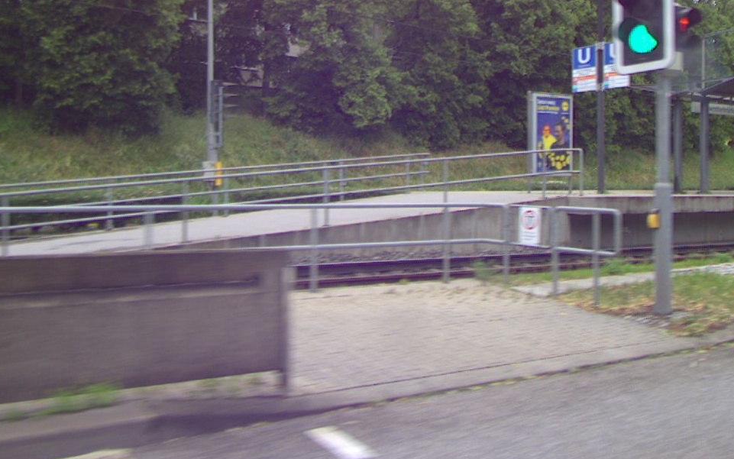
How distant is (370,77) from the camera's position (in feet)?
118

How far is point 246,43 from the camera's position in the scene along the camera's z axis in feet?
147

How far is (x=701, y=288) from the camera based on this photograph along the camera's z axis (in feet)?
28.1

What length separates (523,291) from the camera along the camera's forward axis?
8343mm

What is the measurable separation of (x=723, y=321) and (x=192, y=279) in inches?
206

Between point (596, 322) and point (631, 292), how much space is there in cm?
141

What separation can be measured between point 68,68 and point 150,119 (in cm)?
398

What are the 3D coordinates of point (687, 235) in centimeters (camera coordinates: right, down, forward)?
(741, 12, 1778)

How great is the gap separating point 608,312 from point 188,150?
25831mm

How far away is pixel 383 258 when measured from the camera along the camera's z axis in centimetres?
1155

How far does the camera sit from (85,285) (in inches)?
164

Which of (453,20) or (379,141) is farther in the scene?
(453,20)

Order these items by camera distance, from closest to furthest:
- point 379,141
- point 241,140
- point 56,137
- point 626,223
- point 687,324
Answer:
point 687,324 → point 626,223 → point 56,137 → point 241,140 → point 379,141

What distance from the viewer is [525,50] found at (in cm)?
4434

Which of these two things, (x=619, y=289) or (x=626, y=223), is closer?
(x=619, y=289)

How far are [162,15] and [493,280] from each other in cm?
2425

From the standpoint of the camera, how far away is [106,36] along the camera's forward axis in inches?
1133

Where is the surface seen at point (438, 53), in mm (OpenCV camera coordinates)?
(3972, -9415, 41491)

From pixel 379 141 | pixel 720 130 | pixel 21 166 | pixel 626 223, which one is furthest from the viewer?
pixel 720 130

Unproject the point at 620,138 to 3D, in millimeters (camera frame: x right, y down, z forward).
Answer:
(17433, -6057, 52137)

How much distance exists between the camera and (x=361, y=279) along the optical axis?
9566 mm

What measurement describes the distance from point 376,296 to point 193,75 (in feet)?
121

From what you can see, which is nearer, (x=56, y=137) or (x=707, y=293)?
(x=707, y=293)
